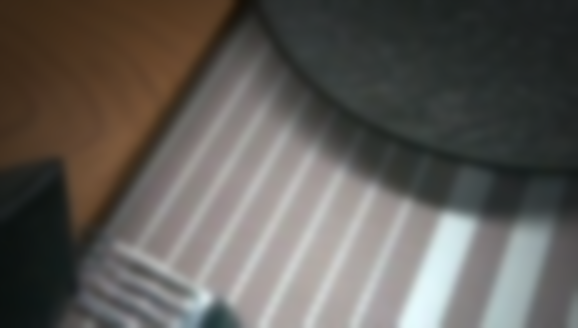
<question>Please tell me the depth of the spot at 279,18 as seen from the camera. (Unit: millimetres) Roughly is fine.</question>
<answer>220 millimeters.</answer>
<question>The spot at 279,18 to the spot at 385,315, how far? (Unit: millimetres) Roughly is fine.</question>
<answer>110 millimeters.</answer>
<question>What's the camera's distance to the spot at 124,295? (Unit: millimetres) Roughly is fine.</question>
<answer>198 millimeters.</answer>
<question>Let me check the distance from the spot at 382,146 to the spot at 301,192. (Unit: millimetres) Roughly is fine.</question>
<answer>33 millimeters.</answer>
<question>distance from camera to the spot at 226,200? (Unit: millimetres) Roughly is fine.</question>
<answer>213 millimeters.</answer>
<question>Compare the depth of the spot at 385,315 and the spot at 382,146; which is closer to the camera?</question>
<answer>The spot at 385,315.</answer>
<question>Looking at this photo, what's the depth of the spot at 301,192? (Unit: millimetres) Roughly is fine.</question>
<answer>211 millimeters.</answer>
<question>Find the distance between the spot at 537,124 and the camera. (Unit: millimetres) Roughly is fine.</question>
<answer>192 millimeters.</answer>
